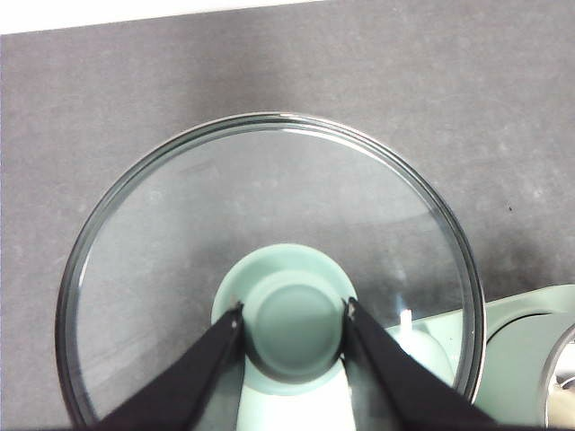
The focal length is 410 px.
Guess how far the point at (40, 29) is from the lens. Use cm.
43.2 cm

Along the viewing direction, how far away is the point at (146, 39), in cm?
44.5 cm

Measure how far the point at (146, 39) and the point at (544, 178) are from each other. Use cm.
46.5 cm

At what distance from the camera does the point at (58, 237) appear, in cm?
37.9 cm

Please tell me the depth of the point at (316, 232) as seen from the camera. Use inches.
15.5 in

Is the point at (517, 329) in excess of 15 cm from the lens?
yes

